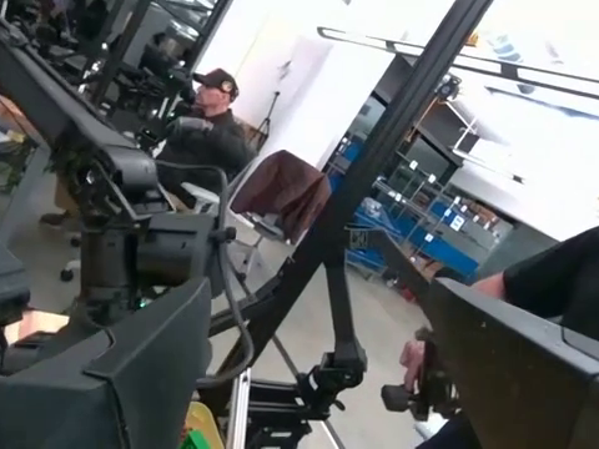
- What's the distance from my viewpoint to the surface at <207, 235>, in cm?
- 34.3 centimetres
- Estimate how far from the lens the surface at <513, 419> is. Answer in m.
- 0.075 metres
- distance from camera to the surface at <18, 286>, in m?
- 0.424 metres
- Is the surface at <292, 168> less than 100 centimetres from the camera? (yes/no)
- No
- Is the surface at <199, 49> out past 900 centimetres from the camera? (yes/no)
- No
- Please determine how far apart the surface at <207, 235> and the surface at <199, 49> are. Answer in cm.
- 394.7 centimetres
